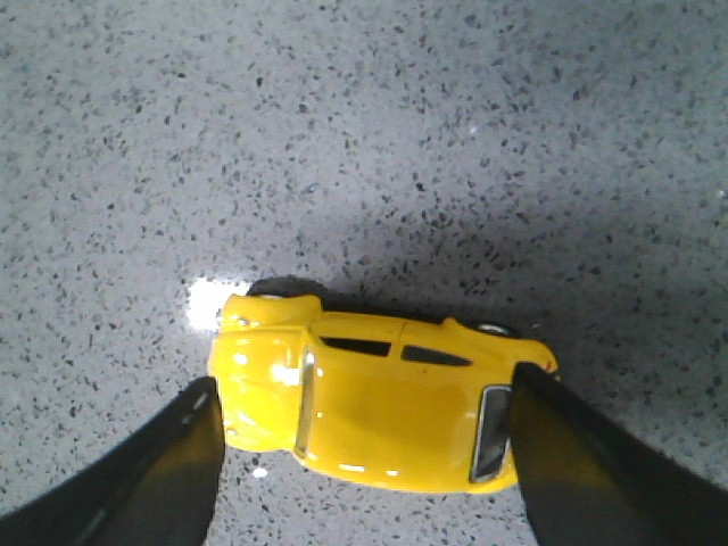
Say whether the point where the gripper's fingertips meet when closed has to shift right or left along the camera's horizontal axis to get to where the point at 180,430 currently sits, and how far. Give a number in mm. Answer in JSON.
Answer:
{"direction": "left", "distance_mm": 32}

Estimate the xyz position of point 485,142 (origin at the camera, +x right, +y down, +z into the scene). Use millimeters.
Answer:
(37, -35, 168)

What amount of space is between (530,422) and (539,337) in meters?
0.073

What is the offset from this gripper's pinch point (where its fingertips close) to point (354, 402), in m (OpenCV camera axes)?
(-0.005, 0.005, 0.029)

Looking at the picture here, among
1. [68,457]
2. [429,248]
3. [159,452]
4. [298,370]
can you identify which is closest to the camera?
[159,452]

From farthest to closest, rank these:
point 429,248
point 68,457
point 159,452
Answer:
point 68,457 → point 429,248 → point 159,452

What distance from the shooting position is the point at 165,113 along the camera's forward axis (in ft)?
0.597

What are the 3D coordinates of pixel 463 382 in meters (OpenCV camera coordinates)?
(0.026, 0.031, 0.144)

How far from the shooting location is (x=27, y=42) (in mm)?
187

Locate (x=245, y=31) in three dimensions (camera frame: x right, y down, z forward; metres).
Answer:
(-0.036, -0.071, 0.176)

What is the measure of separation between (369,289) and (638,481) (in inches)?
4.42

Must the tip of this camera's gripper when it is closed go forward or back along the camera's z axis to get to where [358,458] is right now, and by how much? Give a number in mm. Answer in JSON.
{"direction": "forward", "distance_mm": 29}

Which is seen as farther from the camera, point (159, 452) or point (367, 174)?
point (367, 174)

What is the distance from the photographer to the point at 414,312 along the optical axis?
6.94 inches

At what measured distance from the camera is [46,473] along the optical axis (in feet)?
0.661

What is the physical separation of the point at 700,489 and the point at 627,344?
10.4 centimetres

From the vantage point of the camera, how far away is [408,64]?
0.169 m

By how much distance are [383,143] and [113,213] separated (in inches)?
3.67

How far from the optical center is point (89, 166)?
0.616 feet

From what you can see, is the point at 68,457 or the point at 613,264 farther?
the point at 68,457

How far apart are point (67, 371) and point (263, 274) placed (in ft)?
0.259

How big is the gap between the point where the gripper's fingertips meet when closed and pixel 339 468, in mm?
39

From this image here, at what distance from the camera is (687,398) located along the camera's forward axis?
0.166 m

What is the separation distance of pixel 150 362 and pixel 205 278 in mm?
35

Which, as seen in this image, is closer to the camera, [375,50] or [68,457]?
[375,50]

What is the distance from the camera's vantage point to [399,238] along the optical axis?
0.572ft

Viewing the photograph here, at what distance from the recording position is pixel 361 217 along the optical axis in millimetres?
176
